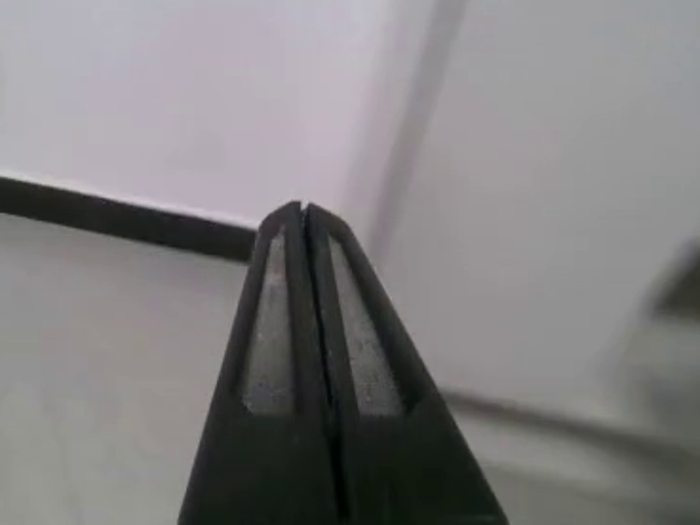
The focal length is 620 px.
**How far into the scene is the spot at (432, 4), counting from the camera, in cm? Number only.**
46.3

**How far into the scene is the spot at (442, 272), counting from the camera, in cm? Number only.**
64.3

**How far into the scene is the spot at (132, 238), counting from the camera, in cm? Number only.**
100.3

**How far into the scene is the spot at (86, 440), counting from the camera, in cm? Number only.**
76.2

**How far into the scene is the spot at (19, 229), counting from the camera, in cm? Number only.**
96.7

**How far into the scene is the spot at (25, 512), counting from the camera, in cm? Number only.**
68.4

